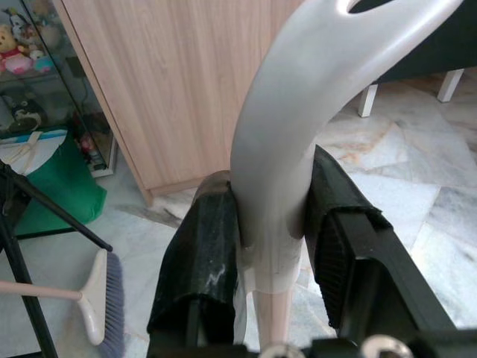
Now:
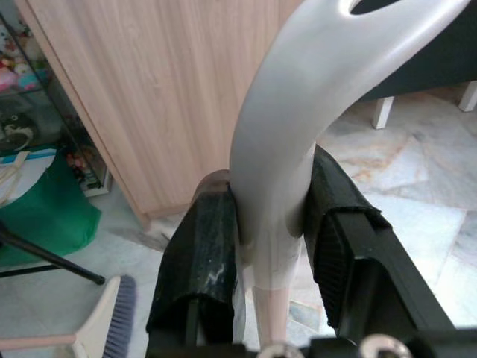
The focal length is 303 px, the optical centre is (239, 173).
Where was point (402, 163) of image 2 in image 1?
[384, 147]
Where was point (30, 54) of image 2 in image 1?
[46, 40]
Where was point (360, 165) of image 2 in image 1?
[346, 149]
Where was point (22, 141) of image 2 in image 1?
[33, 124]
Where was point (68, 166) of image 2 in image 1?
[77, 148]
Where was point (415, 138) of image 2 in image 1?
[397, 125]
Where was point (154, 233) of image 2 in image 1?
[157, 208]
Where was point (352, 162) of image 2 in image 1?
[339, 146]
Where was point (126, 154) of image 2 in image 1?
[134, 130]
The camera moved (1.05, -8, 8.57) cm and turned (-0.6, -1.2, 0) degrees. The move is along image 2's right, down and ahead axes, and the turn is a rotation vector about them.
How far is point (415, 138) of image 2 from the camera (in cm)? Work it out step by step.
In image 1: (397, 125)
Lens distortion: small
Corrected for the turn = (397, 125) rotated by (0.6, 1.2, 0) degrees = (405, 121)
Shift in y = 121 − 138 = -17 px
Pixels from centre = 121 − 173 = -52 px
Depth = (focal length × move down − pixels from centre × move ahead) / shift = (303 × (-8) − (-52) × 8.57) / (-17) = (-2424 − (-445.64)) / (-17) = -1978.36 / (-17) = 116.4 cm
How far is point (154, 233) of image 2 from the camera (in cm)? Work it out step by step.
In image 1: (157, 208)
Lens distortion: small
Corrected for the turn = (157, 208) rotated by (0.6, 1.2, 0) degrees = (164, 205)
Shift in y = 205 − 233 = -28 px
Pixels from centre = 205 − 173 = 32 px
Depth = (focal length × move down − pixels from centre × move ahead) / shift = (303 × (-8) − 32 × 8.57) / (-28) = (-2424 − 274.24) / (-28) = -2698.24 / (-28) = 96.4 cm
